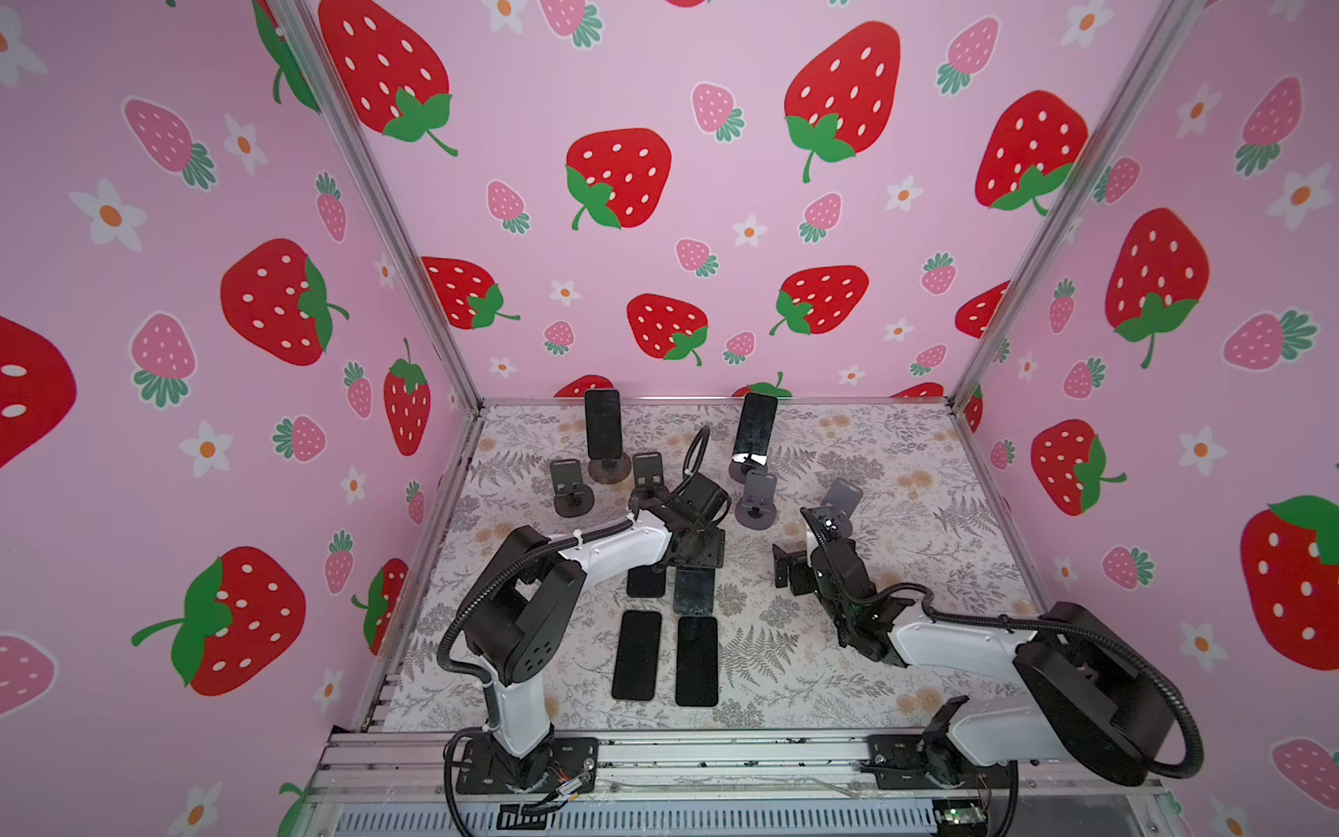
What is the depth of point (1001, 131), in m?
0.81
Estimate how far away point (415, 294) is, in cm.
99.9
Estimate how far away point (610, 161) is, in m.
0.85
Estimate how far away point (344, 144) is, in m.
0.80
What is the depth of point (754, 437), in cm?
103.0
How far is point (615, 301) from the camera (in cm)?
107.2
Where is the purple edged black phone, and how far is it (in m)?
(634, 674), 0.832 m
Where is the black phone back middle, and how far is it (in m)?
(604, 441), 1.023 m
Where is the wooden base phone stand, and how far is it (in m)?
(602, 470), 1.101 m
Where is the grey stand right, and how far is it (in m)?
(841, 499), 0.951 m
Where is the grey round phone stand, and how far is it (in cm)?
(573, 499), 105.5 cm
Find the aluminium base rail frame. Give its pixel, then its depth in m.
(388, 782), 0.739 m
